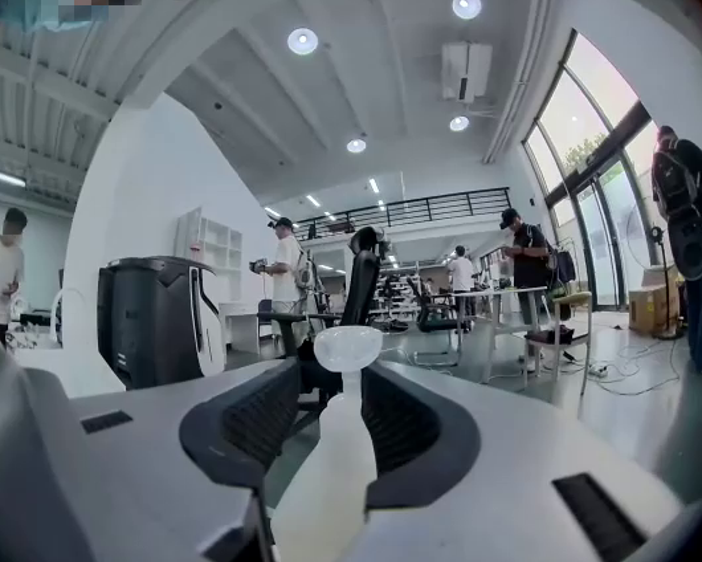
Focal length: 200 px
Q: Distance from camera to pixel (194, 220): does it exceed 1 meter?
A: yes
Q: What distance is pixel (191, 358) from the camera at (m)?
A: 0.99 meters
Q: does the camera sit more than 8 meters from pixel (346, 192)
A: no
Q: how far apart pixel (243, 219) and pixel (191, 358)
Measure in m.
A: 2.82 meters
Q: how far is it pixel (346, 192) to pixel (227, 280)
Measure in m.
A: 5.09 meters
